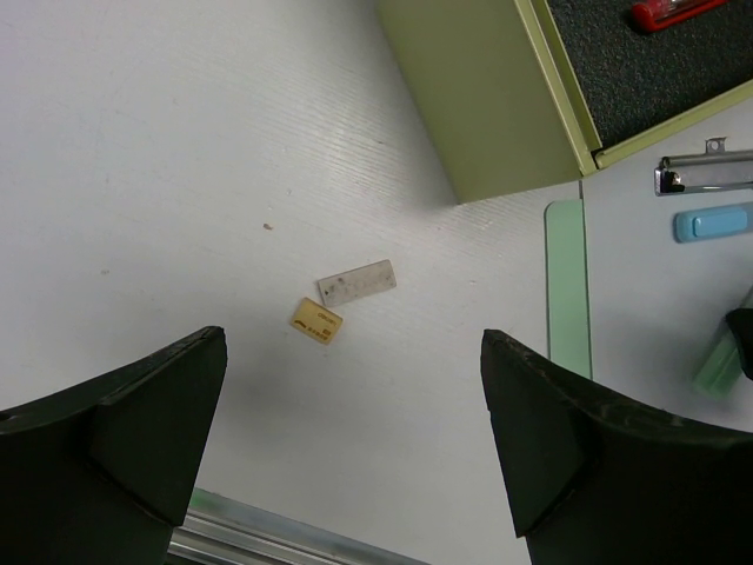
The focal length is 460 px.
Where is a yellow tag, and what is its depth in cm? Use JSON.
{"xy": [314, 320], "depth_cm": 33.4}
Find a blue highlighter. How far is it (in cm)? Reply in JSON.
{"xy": [725, 220], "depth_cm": 33.9}
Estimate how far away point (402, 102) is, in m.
0.330
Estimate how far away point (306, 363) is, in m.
0.347
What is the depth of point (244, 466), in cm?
35.3
